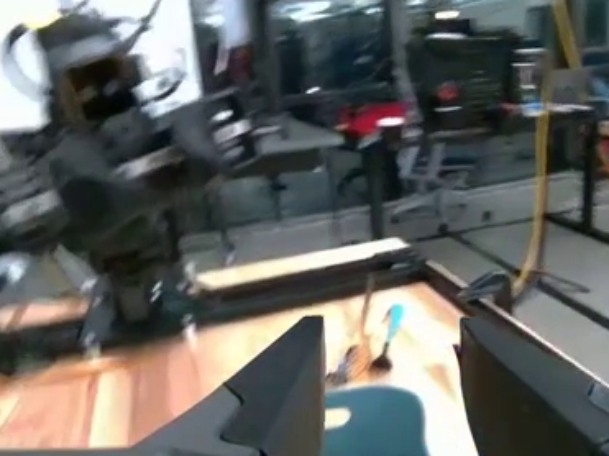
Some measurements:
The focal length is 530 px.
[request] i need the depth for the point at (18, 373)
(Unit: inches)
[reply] 23.0 inches.
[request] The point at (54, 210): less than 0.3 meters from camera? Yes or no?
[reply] No.
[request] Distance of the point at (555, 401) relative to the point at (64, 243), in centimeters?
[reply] 35.4 centimeters.
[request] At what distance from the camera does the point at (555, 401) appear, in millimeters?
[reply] 66 millimeters.
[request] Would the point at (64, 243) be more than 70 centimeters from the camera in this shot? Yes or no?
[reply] No.
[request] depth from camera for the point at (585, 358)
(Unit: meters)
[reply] 1.903 meters.
